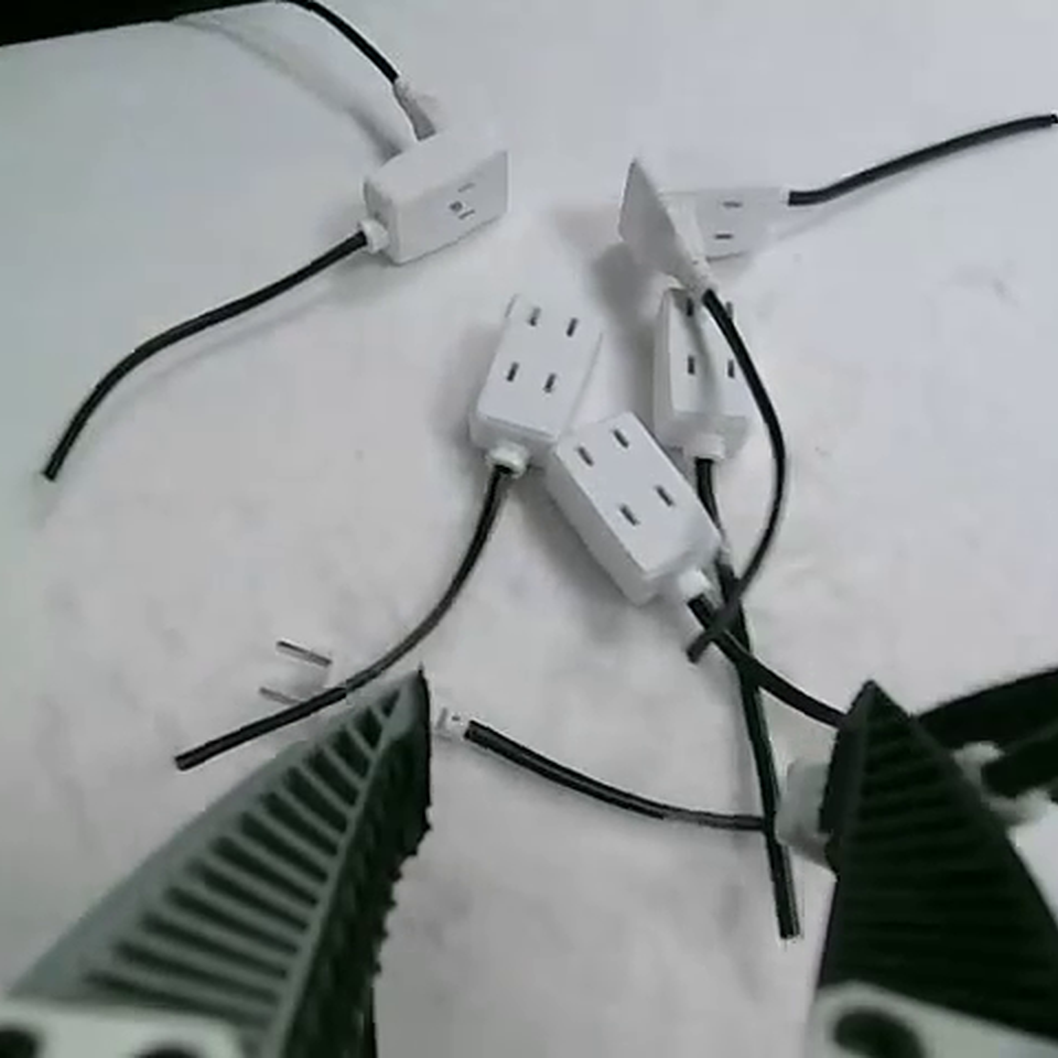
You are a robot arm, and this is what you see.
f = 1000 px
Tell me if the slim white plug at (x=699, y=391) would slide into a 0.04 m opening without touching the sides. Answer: Yes.
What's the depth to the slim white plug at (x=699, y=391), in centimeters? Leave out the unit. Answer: 27.5
